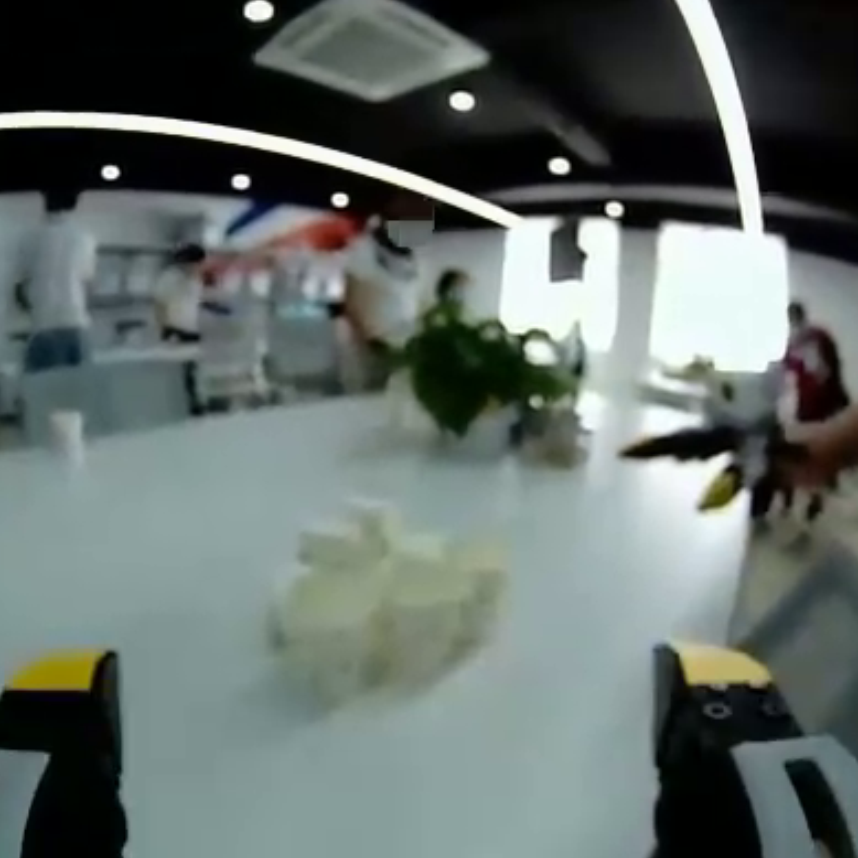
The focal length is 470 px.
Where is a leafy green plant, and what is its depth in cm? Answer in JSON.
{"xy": [470, 369], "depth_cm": 84.8}
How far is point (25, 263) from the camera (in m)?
1.708
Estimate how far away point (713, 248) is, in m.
3.913
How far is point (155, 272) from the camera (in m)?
4.605
